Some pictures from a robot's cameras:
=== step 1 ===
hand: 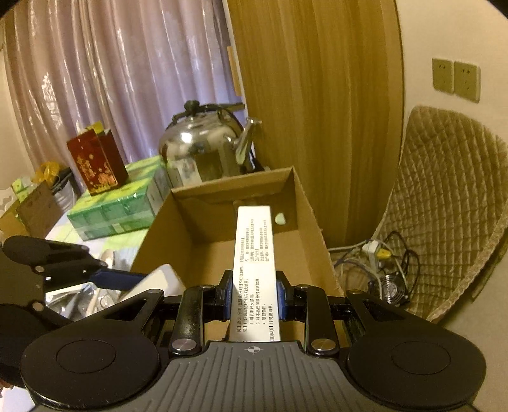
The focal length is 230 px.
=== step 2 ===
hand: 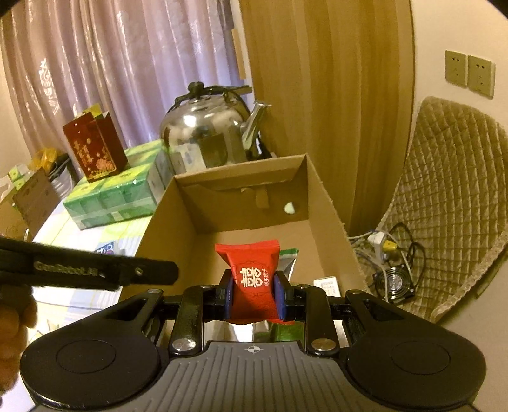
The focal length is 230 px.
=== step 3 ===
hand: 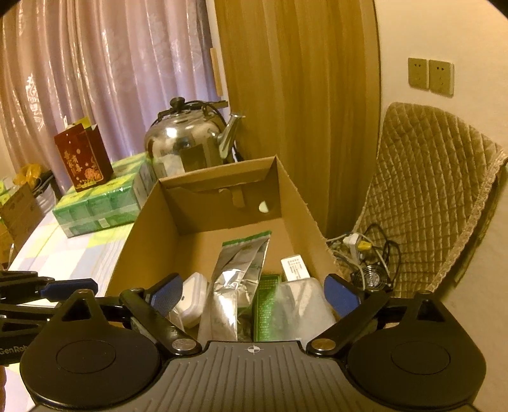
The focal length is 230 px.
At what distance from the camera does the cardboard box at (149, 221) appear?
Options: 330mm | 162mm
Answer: 330mm
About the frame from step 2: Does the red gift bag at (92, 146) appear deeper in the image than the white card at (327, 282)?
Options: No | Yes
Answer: Yes
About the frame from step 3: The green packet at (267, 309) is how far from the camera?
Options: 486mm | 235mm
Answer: 235mm
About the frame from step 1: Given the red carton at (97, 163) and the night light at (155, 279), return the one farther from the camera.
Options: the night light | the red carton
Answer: the red carton
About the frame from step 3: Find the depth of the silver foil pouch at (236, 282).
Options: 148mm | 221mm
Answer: 221mm
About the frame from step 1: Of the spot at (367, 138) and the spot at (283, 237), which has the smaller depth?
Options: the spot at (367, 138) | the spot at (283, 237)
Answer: the spot at (283, 237)
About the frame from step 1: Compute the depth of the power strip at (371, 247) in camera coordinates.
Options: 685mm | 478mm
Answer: 685mm
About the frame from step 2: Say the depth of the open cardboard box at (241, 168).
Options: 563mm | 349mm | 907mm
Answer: 349mm
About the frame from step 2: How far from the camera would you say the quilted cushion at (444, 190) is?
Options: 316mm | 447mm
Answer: 447mm
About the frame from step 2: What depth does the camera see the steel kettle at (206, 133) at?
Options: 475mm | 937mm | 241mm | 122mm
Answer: 475mm
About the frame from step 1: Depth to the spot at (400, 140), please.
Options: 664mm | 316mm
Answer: 664mm
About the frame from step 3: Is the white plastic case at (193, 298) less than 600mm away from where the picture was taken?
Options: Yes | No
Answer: Yes
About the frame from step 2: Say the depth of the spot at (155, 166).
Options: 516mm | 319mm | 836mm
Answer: 516mm
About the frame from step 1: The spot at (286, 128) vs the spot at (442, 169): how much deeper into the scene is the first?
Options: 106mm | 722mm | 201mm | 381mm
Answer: 201mm
